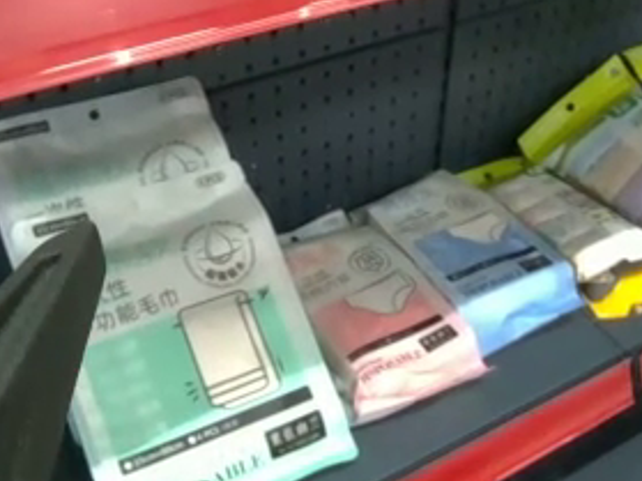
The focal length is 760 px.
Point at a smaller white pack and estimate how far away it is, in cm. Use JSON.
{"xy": [594, 235], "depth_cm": 67.8}
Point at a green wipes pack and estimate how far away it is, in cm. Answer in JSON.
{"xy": [205, 413], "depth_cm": 52.5}
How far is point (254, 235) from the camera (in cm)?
57.6
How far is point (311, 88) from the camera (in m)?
0.676
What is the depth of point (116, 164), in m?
0.571
